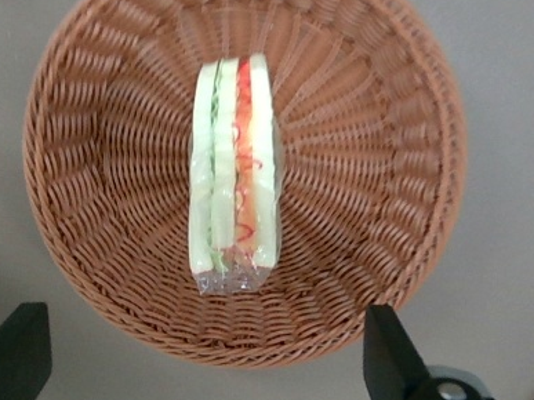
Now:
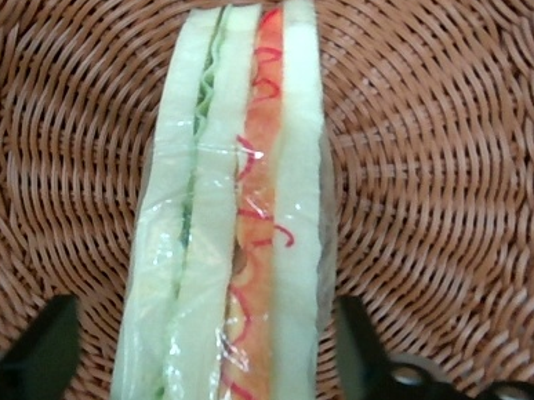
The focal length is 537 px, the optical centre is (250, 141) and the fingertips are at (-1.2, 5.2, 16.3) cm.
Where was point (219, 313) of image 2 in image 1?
[231, 195]
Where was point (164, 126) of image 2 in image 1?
[197, 122]
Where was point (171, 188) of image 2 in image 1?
[205, 148]
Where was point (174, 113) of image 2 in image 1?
[201, 116]
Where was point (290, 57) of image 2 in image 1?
[254, 84]
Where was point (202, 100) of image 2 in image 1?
[213, 109]
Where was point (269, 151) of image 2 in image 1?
[247, 128]
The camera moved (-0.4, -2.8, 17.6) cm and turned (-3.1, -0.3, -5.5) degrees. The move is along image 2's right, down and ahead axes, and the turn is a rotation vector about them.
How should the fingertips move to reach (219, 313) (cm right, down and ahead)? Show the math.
Match in image 1: (231, 195)
Lens distortion: small
Without the rotation = (231, 195) rotated by (3.1, 0.3, 5.5) degrees = (230, 164)
Disparity in y = 164 - 313 = -149 px
Pixels from centre = 164 - 141 = 23 px
Depth = (focal length * move down - pixels from centre * move ahead) / disparity = (537 * (-2.8) - 23 * 17.6) / (-149) = (-1503.6 - 404.8) / (-149) = -1908.4 / (-149) = 12.8 cm
Right of the camera = (x - centre x) * depth / focal length = (219 - 250) * 12.8 / 537 = -0.7 cm
Down from the camera = (y - centre y) * depth / focal length = (313 - 141) * 12.8 / 537 = 4.1 cm
Offset = (right, down, depth) - fingertips = (-0.7, 4.1, 12.8) - (-1.2, 5.2, 16.3) = (0.5, -1.1, -3.5) cm
Between the fingers? maybe
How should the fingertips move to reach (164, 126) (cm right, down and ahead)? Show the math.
Match in image 1: (197, 122)
Lens distortion: small
Without the rotation = (197, 122) rotated by (3.1, 0.3, 5.5) degrees = (203, 88)
Disparity in x = 203 - 164 = 39 px
Pixels from centre = 203 - 250 = -47 px
Depth = (focal length * move right - pixels from centre * move ahead) / disparity = (537 * (-0.4) - (-47) * 17.6) / 39 = (-214.8 - (-827.2)) / 39 = 612.4 / 39 = 15.7 cm
Right of the camera = (x - centre x) * depth / focal length = (164 - 250) * 15.7 / 537 = -2.5 cm
Down from the camera = (y - centre y) * depth / focal length = (126 - 141) * 15.7 / 537 = -0.4 cm
Offset = (right, down, depth) - fingertips = (-2.5, -0.4, 15.7) - (-1.2, 5.2, 16.3) = (-1.3, -5.6, -0.6) cm
Between the fingers? no
